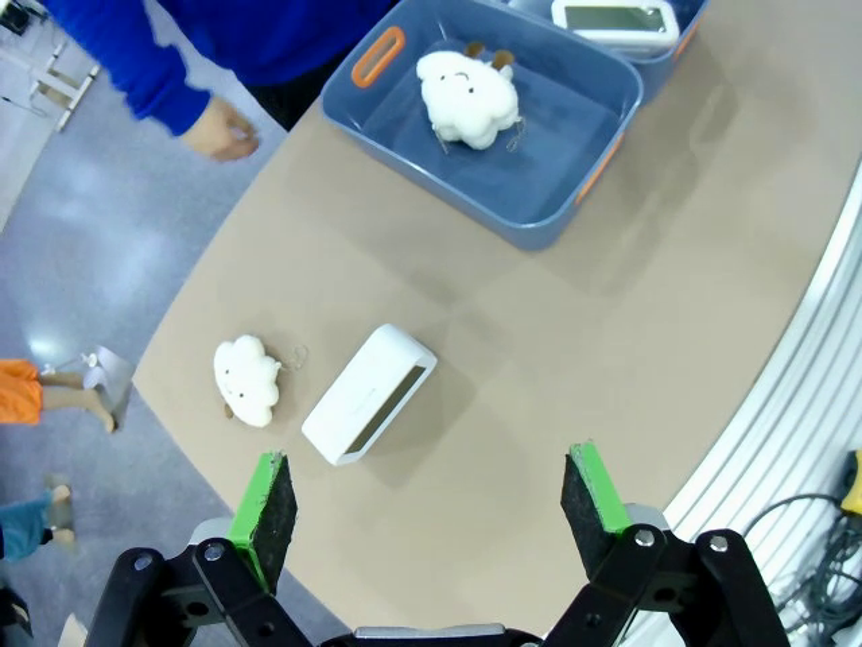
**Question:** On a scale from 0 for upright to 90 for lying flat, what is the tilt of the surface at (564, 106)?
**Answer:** around 89°

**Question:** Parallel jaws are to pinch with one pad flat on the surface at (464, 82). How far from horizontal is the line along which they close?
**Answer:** around 84°

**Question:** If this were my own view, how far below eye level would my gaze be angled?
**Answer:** around 73°

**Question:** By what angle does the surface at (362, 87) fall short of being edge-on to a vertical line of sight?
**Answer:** around 10°

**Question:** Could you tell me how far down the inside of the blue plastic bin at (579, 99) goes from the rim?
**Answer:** around 85 millimetres

